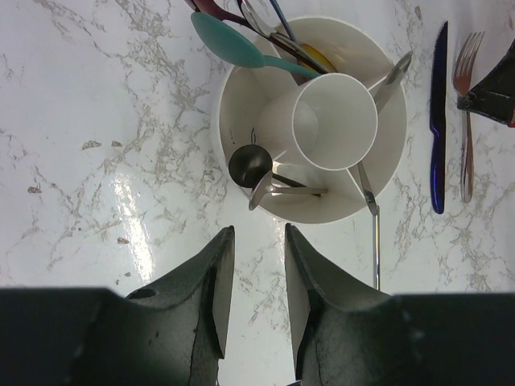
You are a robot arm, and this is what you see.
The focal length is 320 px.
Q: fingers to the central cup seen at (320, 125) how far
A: 17.2 cm
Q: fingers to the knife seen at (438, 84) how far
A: 32.0 cm
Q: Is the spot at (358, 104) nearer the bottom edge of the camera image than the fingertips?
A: no
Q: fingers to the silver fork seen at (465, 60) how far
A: 36.1 cm
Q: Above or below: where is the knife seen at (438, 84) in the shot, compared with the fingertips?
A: above
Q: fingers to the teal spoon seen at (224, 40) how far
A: 9.8 cm
